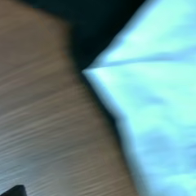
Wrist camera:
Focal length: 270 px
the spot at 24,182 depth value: 19 cm.
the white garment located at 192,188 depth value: 15 cm.
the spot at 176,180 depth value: 16 cm.
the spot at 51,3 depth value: 19 cm.
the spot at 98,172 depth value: 17 cm.
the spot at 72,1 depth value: 19 cm.
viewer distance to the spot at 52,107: 19 cm.
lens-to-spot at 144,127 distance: 17 cm.
